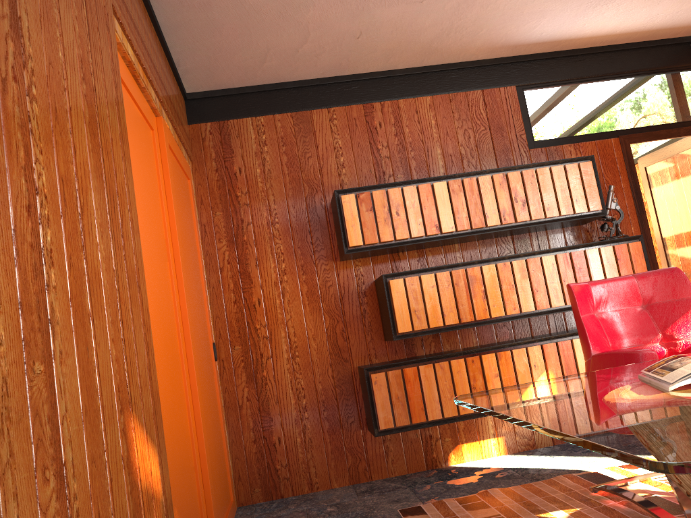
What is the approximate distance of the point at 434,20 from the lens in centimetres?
344

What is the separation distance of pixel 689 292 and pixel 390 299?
152 cm

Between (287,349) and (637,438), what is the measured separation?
2822 millimetres

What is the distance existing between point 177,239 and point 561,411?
1.97 m

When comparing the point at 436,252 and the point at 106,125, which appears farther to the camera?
the point at 436,252

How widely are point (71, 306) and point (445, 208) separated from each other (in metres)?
2.67

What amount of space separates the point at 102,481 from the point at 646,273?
2537 mm

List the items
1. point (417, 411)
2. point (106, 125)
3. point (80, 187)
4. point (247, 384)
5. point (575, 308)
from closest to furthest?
point (80, 187)
point (106, 125)
point (575, 308)
point (417, 411)
point (247, 384)

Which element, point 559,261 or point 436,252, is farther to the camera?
point 436,252

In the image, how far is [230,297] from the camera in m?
3.70

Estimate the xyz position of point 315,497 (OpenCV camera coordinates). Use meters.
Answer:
(-0.17, 1.38, 3.46)

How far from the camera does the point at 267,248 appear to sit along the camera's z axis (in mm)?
3769

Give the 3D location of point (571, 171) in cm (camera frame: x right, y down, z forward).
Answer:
(139, -54, 370)

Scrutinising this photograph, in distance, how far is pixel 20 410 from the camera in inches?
36.1

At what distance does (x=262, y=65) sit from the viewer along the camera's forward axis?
143 inches

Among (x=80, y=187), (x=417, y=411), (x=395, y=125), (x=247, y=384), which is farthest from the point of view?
(x=395, y=125)

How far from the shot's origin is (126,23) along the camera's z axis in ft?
7.42

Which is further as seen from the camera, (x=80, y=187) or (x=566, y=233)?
(x=566, y=233)

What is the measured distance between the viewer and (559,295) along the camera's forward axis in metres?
3.58

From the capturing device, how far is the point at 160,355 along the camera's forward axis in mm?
2247

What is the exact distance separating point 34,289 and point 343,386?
2802 millimetres

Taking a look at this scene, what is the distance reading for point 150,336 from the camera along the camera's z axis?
1.87 metres

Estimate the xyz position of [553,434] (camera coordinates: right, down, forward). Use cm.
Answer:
(41, 35, 119)
